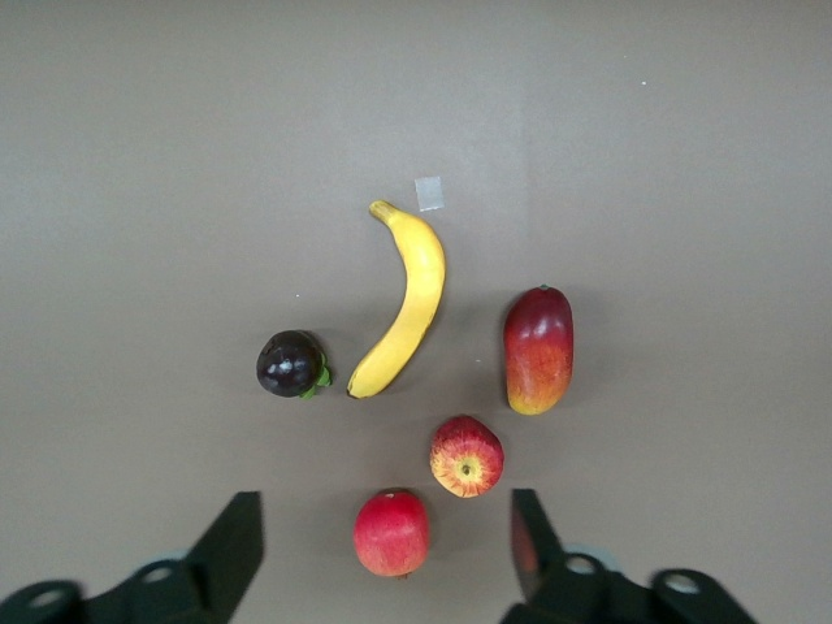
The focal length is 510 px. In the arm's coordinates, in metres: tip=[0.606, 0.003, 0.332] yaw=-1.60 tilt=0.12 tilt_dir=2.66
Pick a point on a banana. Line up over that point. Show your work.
Banana: pixel (420, 247)
Where the gripper would land: (426, 321)
Error right in the image ≈ -0.004 m
Error up in the image ≈ 0.067 m
Image right, in the arm's axes = (cos(yaw), sin(yaw)) = (cos(-1.60), sin(-1.60)) = (-0.029, -1.000)
Image up, in the arm's axes = (-sin(yaw), cos(yaw)) = (1.000, -0.029)
Move = error right × image right + error up × image up = -0.004 × (-0.029, -1.000) + 0.067 × (1.000, -0.029) = (0.067, 0.002) m
New position = tip + move = (0.606, 0.003) + (0.067, 0.002) = (0.673, 0.005) m
Length of the move = √(0.067² + 0.002²) = 0.067 m
Lined up to begin with (within 0.02 m)? 0.067 ≥ 0.02, so no
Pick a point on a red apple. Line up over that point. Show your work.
Red apple: pixel (391, 533)
Where the gripper would land: (426, 321)
Error right in the image ≈ -0.033 m
Error up in the image ≈ -0.196 m
Image right, in the arm's axes = (cos(yaw), sin(yaw)) = (cos(-1.60), sin(-1.60)) = (-0.029, -1.000)
Image up, in the arm's axes = (-sin(yaw), cos(yaw)) = (1.000, -0.029)
Move = error right × image right + error up × image up = -0.033 × (-0.029, -1.000) + (-0.196) × (1.000, -0.029) = (-0.195, 0.039) m
New position = tip + move = (0.606, 0.003) + (-0.195, 0.039) = (0.411, 0.042) m
Length of the move = √((-0.195)² + 0.039²) = 0.199 m
Lined up to begin with (within 0.02 m)? 0.199 ≥ 0.02, so no
